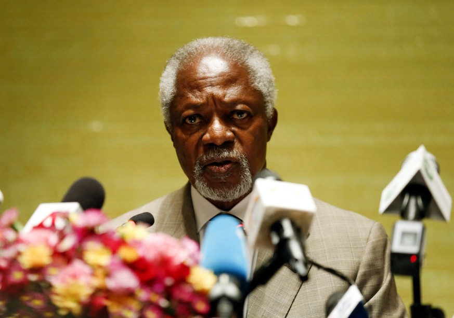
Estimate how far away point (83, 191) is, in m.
4.003
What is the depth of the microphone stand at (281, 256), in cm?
374.0
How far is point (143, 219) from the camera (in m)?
3.956
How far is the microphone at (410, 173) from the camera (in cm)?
391.9
